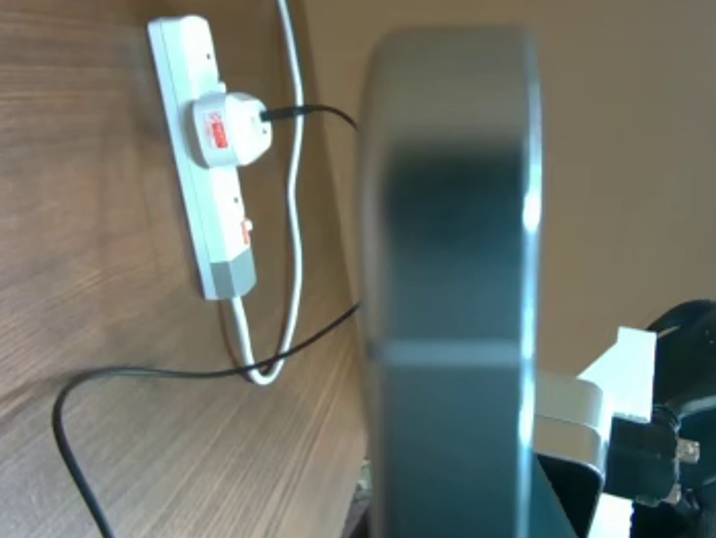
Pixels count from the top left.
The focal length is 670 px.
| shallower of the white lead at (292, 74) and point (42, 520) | Point (42, 520) |
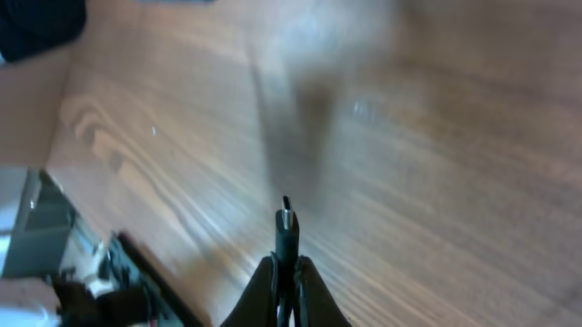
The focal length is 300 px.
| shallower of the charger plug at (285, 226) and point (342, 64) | The charger plug at (285, 226) |
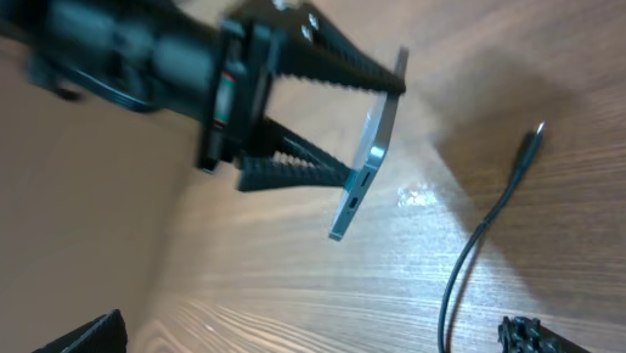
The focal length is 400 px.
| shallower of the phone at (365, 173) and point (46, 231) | The phone at (365, 173) |
